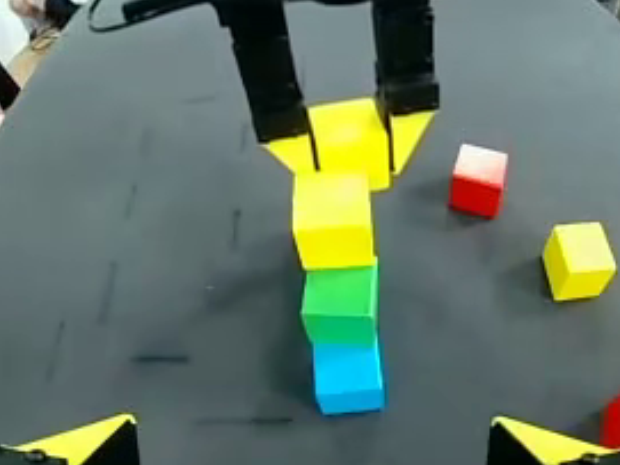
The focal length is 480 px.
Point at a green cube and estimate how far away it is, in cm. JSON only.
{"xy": [342, 296], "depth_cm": 19.5}
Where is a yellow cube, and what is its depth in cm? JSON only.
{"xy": [579, 266], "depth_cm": 21.8}
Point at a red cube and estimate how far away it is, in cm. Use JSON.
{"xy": [479, 179], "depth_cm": 26.0}
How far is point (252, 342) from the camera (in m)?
0.256
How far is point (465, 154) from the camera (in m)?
0.272
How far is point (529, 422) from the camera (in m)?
0.207
